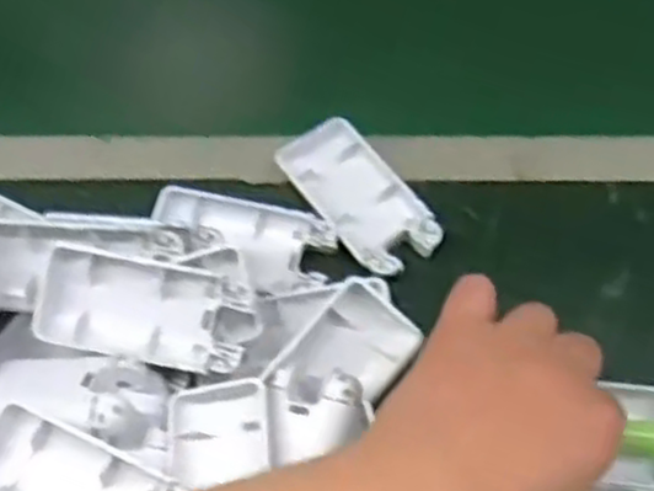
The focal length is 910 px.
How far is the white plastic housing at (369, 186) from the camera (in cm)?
47.6
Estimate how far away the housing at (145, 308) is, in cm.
41.5
